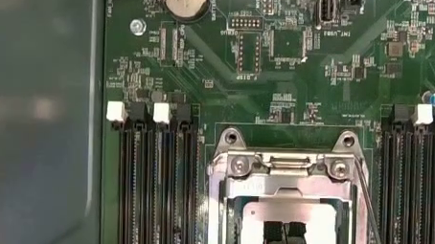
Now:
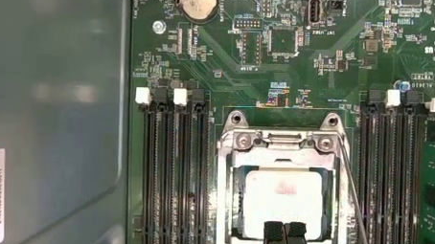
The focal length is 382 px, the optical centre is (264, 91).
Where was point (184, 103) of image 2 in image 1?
[166, 121]
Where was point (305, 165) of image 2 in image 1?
[315, 195]
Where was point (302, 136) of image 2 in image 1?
[311, 160]
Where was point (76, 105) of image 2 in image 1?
[20, 129]
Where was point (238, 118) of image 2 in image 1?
[233, 136]
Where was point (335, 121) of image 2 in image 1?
[351, 140]
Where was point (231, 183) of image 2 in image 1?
[225, 217]
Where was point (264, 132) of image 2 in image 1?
[265, 155]
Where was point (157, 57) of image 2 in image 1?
[136, 64]
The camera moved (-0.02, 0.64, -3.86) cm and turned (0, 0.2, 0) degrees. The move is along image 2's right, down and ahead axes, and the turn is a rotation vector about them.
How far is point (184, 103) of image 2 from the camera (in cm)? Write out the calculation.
Match in image 1: (166, 121)
Lens distortion: small
Corrected for the turn = (166, 121) rotated by (0, -0.2, 0) degrees = (165, 121)
Parallax in x = 165 - 184 = -19 px
Pixels from centre = 165 - 264 = -99 px
Depth = (focal length * move right - pixels from centre * move ahead) / parallax = (382 * (-0.02) - (-99) * (-3.86)) / (-19) = (-7.64 - 382.14) / (-19) = -389.78 / (-19) = 20.5 cm
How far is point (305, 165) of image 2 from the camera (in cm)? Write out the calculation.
Match in image 1: (315, 195)
Lens distortion: small
Corrected for the turn = (315, 195) rotated by (0, -0.2, 0) degrees = (314, 195)
Parallax in y = 195 - 165 = 30 px
Pixels from centre = 195 - 91 = 104 px
Depth = (focal length * move down - pixels from centre * move ahead) / parallax = (382 * 0.64 - 104 * (-3.86)) / 30 = (244.48 - (-401.44)) / 30 = 645.92 / 30 = 21.5 cm
